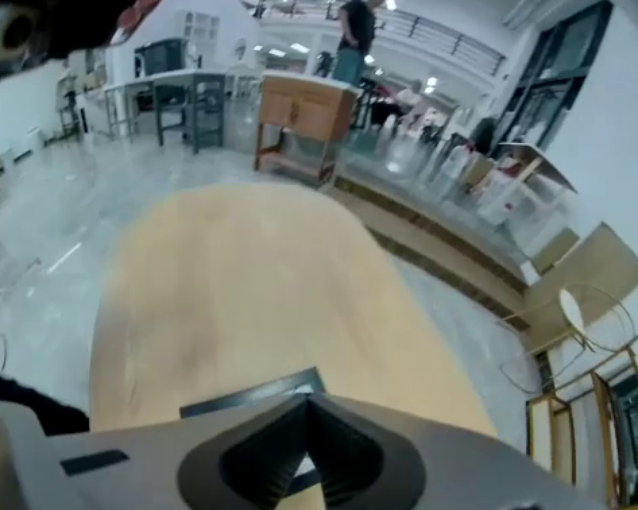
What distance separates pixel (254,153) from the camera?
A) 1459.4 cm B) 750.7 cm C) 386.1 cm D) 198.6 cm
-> D
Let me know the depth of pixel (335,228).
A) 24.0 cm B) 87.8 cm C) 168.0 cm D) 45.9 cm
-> D
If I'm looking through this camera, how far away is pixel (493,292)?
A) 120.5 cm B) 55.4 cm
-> A
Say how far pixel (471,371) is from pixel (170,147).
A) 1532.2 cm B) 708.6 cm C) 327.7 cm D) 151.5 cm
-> C
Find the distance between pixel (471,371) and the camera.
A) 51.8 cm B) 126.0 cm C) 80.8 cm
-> C
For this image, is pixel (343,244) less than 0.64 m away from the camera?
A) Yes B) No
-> A
